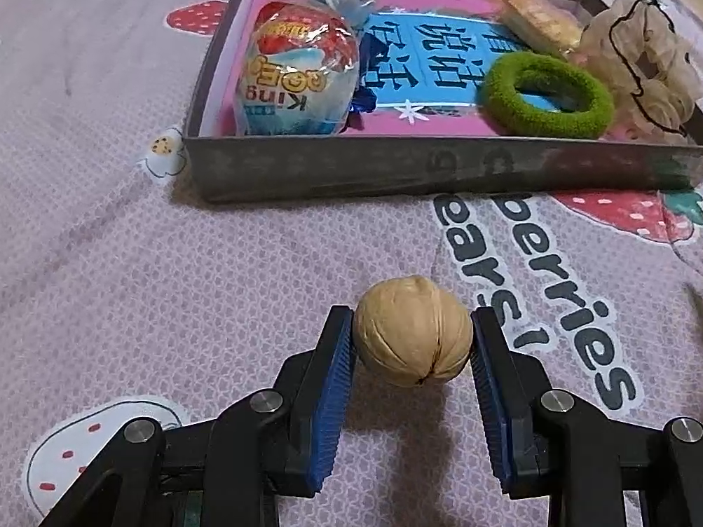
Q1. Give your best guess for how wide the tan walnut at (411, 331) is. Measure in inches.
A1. 1.2 inches wide.

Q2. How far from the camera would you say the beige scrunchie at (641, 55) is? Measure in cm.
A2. Around 24.8 centimetres.

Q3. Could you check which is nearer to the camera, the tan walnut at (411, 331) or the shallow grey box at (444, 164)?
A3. The tan walnut sits closer.

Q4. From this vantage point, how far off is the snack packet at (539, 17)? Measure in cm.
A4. The depth is 29.2 centimetres.

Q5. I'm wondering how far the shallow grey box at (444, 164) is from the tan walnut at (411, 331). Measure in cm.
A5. My estimate is 10.5 centimetres.

